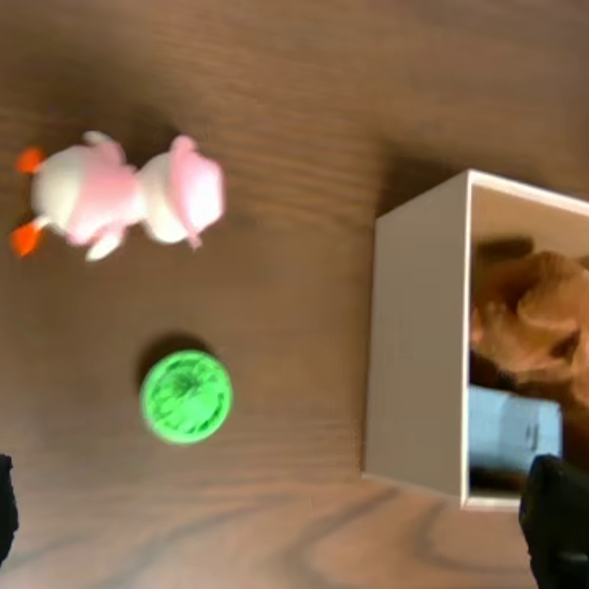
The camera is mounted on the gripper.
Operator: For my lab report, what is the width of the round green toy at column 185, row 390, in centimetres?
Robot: Around 5.2 centimetres across.
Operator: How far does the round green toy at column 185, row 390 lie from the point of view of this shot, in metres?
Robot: Somewhere near 0.308 metres.
